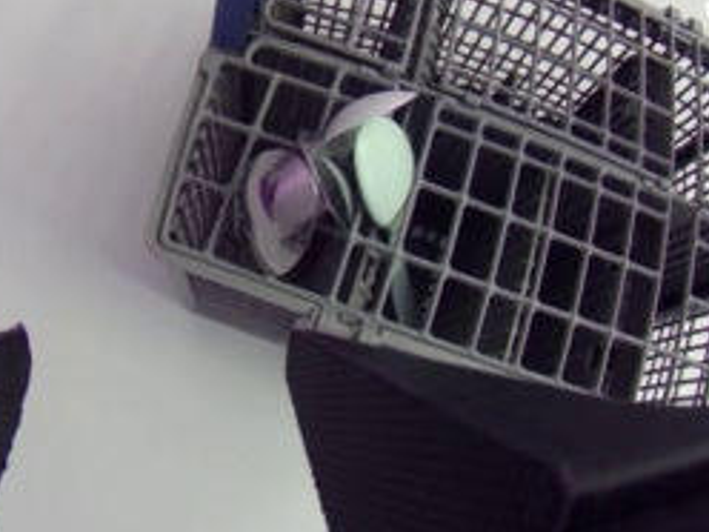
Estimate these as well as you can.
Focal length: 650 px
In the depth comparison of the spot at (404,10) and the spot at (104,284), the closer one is the spot at (404,10).
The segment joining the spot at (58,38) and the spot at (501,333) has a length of 26.3 centimetres.
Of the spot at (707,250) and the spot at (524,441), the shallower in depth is the spot at (524,441).
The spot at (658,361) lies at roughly 19.7 centimetres from the camera.
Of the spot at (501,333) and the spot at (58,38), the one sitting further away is the spot at (58,38).
